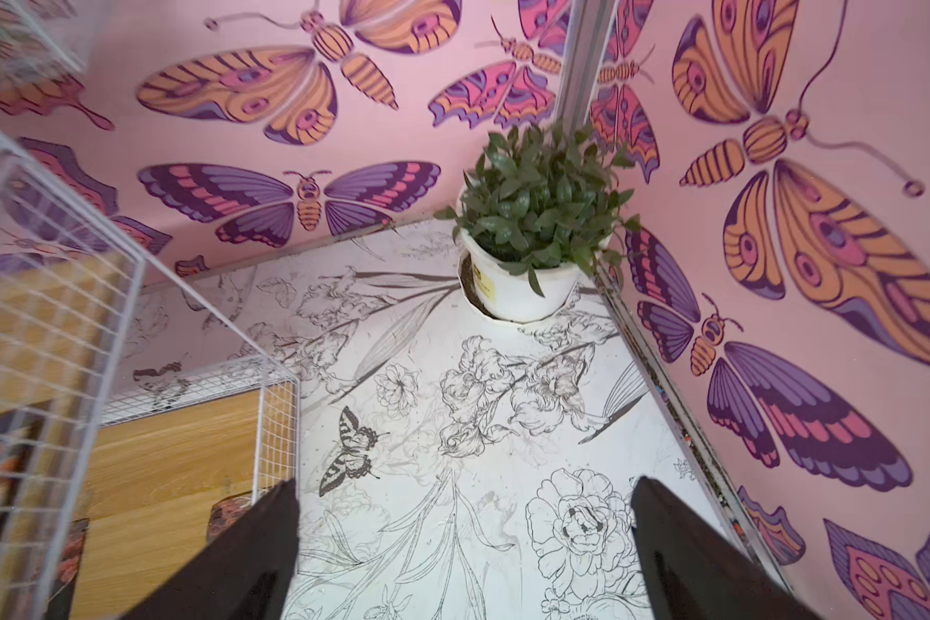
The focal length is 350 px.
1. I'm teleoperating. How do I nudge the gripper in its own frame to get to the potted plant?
Right: 2.4 in, up: 0.6 in and forward: 9.6 in.
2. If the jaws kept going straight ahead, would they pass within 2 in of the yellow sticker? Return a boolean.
False
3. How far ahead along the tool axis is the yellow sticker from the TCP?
12.7 in.
